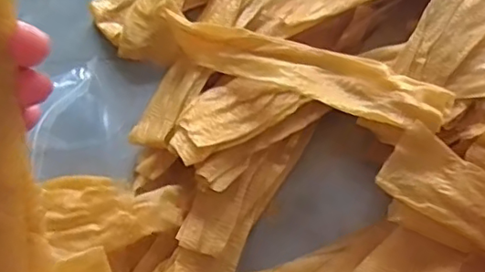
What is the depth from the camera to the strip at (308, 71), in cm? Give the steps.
Opposite edges: (167, 25), (447, 115)
True size across the view: about 32.4 cm
Size in the image = sqrt((447 - 167)^2 + (115 - 25)^2) = 294 px
Focal length: about 580 px
Depth = focal length * true size / size in the image = 580 * 32.4 / 294 = 63.9 cm
